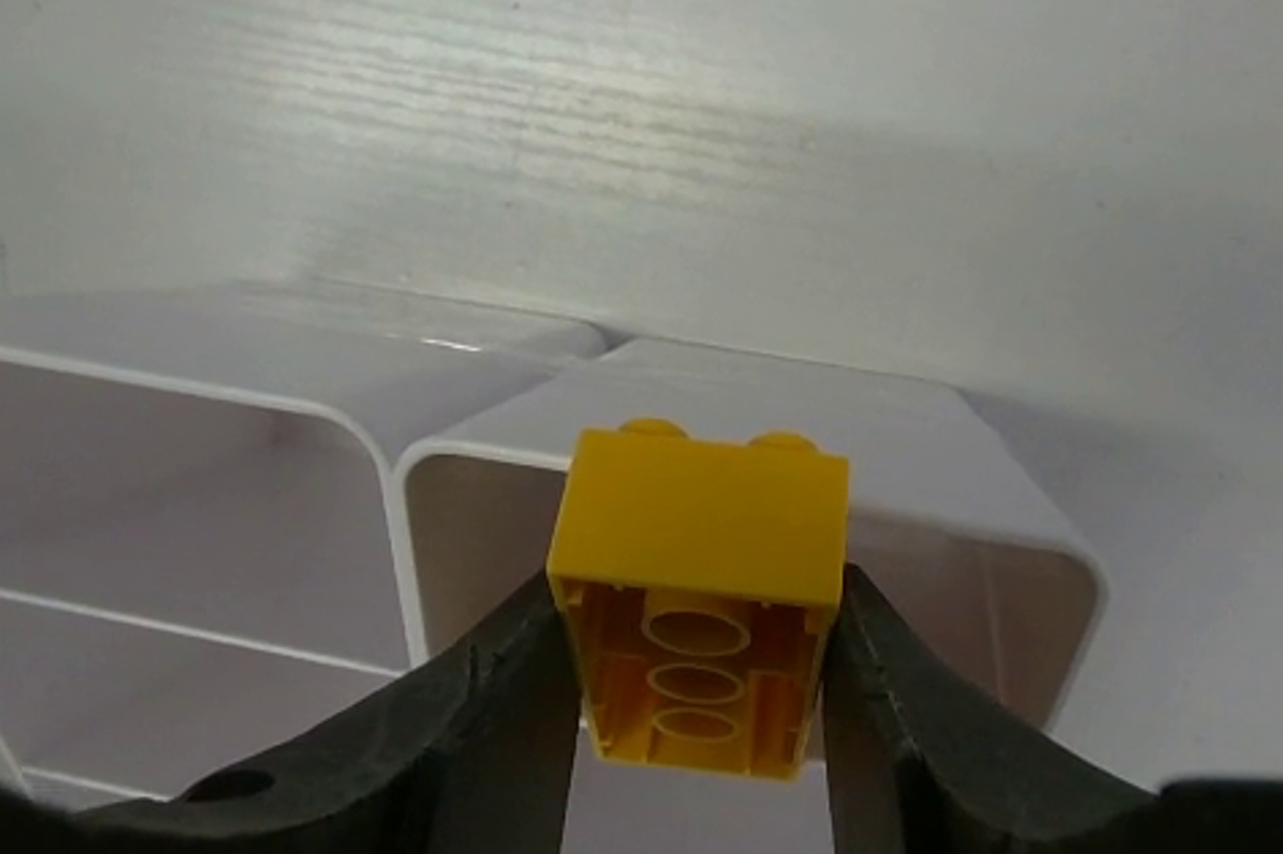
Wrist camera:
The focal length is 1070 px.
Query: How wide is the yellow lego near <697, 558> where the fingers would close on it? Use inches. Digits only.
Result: 1.3
